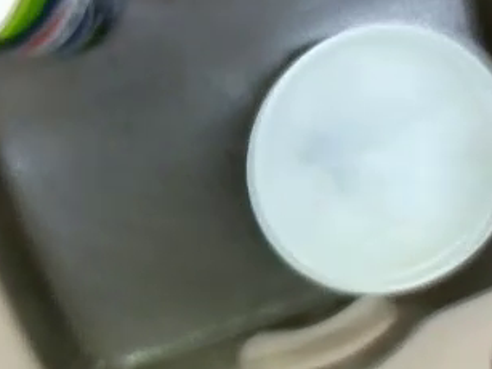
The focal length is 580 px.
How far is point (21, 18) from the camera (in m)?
0.17
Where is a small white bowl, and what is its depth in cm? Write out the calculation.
Pixel: (385, 145)
Opposite edges: (383, 24), (383, 292)
Apparent span = 292 - 24 = 268 px
Real span ≈ 13.6 cm
Depth = focal length · real span / apparent span = 580 · 13.6 / 268 = 29.4 cm
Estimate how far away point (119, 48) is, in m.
0.26
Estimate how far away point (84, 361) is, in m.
0.29
